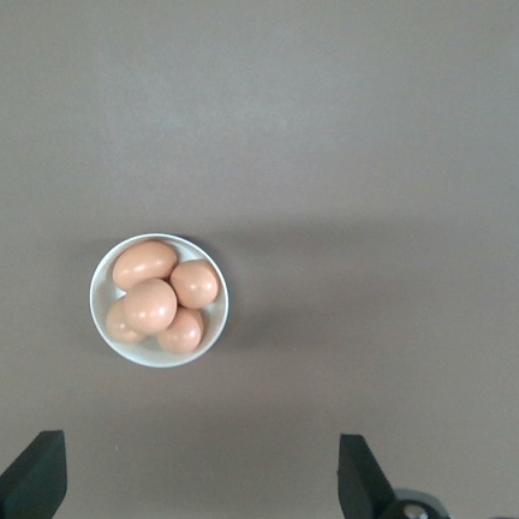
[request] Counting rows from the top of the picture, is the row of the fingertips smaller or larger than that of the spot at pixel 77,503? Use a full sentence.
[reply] The row number is smaller for the fingertips.
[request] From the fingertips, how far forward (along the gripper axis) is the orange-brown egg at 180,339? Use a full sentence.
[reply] The forward distance from the fingertips along the tool axis to the orange-brown egg at 180,339 is 234 mm.
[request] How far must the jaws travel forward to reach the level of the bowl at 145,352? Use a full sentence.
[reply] In the gripper's forward direction, the gap from the tips to the bowl at 145,352 measures 247 mm.
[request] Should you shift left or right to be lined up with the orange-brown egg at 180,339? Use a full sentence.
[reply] With respect to the fingers, the orange-brown egg at 180,339 is located on the left.
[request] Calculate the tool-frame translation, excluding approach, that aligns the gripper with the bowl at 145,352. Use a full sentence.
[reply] The sideways and vertical offset from the gripper's axis to the bowl at 145,352 is 69 mm to the left and 37 mm down.
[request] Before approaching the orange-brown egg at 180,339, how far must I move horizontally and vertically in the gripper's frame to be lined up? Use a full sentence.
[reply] To line the gripper up with the orange-brown egg at 180,339 in its own frame, it should move 36 mm to the left and 22 mm down.
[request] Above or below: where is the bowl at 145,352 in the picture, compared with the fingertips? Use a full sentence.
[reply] In the picture, the bowl at 145,352 is above the fingertips.
